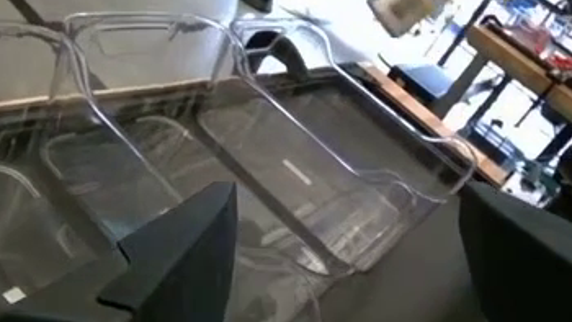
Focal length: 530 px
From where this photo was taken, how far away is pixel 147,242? 76 millimetres.
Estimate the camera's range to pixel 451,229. 636 millimetres.
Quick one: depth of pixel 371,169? 653 millimetres.
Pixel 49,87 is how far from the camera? 404 millimetres.
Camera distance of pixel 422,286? 522 millimetres.
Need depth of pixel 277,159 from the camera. 534 millimetres.
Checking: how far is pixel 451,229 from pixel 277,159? 246 millimetres.
